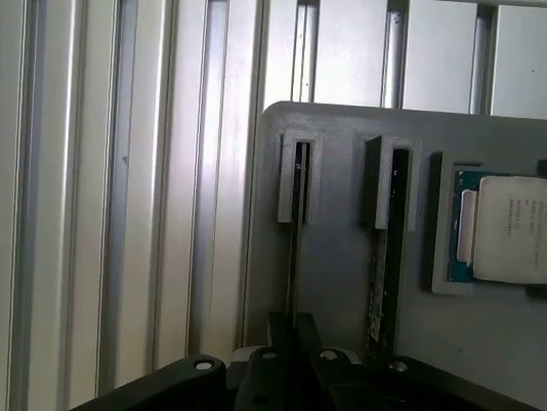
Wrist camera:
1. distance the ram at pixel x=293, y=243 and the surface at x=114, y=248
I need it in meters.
0.082 m
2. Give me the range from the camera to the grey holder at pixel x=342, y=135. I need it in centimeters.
17.1 cm
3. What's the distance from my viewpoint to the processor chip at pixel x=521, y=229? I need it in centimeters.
16.1 cm
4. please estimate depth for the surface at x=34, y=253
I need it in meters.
0.178 m
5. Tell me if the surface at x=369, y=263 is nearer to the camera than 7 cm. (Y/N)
N
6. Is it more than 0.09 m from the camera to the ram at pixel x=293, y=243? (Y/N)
Y
